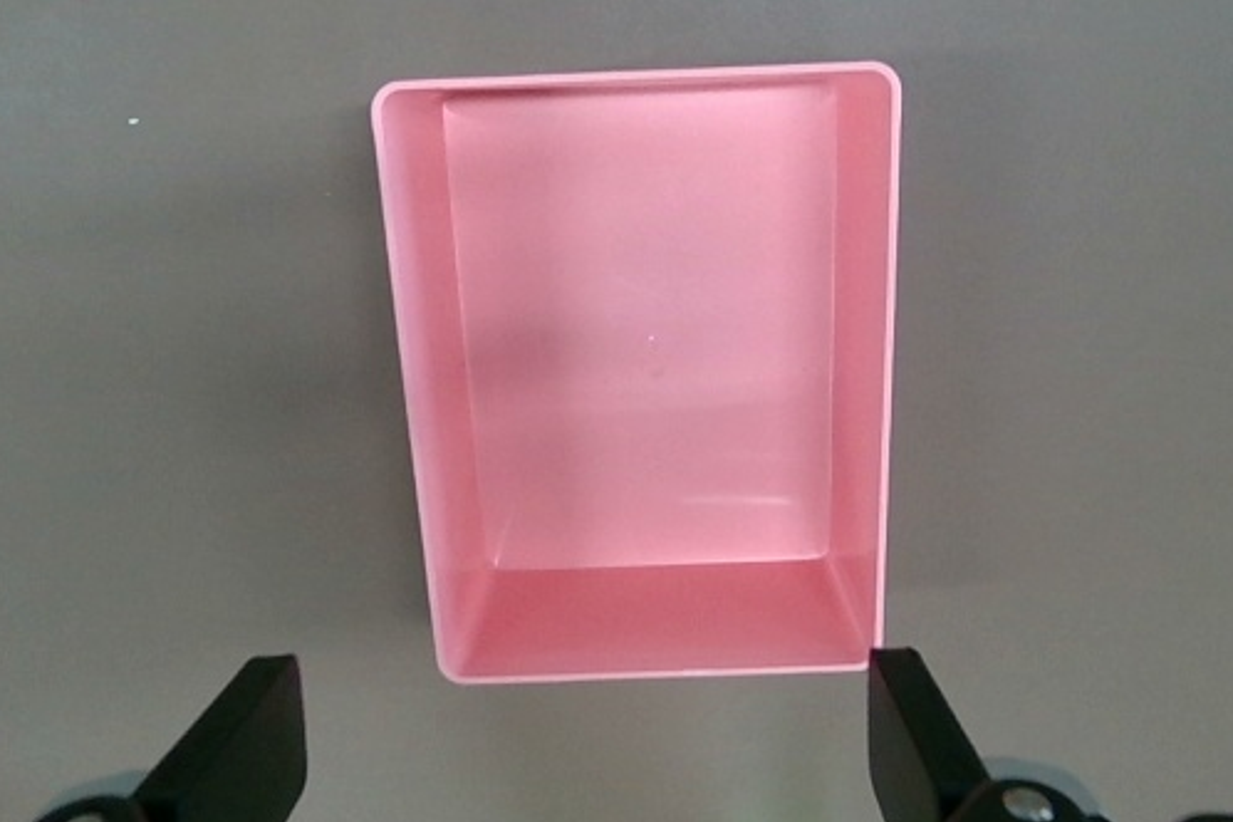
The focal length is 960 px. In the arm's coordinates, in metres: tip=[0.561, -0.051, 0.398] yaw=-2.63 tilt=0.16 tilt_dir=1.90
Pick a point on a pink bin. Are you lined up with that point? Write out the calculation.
Pink bin: pixel (647, 258)
Where the gripper would land: (642, 233)
Error right in the image ~ 0.002 m
Error up in the image ~ -0.015 m
Image right, in the arm's axes = (cos(yaw), sin(yaw)) = (cos(-2.63), sin(-2.63)) = (-0.872, -0.490)
Image up, in the arm's axes = (-sin(yaw), cos(yaw)) = (0.490, -0.872)
Move = error right * image right + error up * image up = 0.002 * (-0.872, -0.490) + (-0.015) * (0.490, -0.872) = (-0.009, 0.012) m
New position = tip + move = (0.561, -0.051) + (-0.009, 0.012) = (0.552, -0.039) m
Distance to move = sqrt((-0.009)**2 + 0.012**2) = 0.015 m
Lined up (within 0.02 m)? 0.015 < 0.02, so yes
